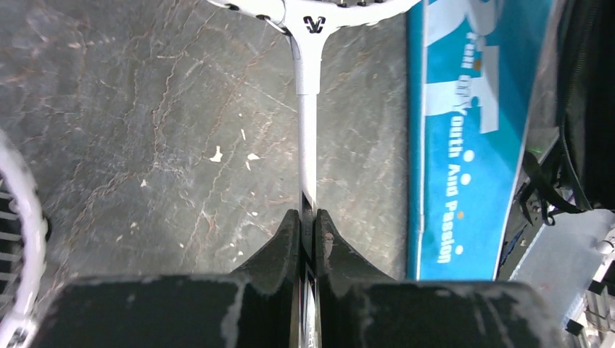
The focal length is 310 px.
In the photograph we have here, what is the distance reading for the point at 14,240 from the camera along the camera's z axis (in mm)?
160

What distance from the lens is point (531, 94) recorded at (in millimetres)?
333

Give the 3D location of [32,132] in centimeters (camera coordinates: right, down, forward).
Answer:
(-13.9, -2.1, 15.5)

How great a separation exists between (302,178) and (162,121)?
0.370 feet

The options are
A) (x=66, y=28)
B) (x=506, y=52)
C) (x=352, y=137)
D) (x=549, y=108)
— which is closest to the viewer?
(x=66, y=28)

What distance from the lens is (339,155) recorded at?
0.259 m

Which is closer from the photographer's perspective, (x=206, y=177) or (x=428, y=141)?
(x=206, y=177)

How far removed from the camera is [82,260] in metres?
0.179

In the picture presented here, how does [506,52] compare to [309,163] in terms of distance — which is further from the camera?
[506,52]

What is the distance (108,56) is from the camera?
0.163 meters

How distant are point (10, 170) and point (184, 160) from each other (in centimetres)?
8.4

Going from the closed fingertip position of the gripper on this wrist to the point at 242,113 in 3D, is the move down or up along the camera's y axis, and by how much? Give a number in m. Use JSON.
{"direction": "up", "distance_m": 0.060}

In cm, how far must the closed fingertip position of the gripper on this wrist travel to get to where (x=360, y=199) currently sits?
14.2

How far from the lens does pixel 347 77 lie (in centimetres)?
24.5

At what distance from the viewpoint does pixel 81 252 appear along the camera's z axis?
178 millimetres

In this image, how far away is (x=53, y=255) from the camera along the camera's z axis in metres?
0.171

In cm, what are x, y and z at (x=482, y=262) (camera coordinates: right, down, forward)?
(19.1, 9.8, 35.0)

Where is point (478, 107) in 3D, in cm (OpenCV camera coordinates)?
(16.2, -6.6, 30.4)

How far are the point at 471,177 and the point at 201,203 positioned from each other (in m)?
0.262

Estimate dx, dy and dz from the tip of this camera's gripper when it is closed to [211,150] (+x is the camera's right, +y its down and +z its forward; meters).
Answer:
(-0.064, -0.035, 0.054)

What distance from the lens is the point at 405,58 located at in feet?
0.891

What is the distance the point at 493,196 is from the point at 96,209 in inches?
14.04

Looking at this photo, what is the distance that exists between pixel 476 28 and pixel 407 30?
68 mm

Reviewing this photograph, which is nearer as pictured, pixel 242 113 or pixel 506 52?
pixel 242 113

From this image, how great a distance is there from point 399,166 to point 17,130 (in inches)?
10.69

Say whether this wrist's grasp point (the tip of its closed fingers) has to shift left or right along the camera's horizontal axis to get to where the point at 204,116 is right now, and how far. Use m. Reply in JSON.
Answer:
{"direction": "left", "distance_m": 0.065}

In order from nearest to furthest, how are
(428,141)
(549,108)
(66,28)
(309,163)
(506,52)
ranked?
(309,163) → (66,28) → (428,141) → (506,52) → (549,108)
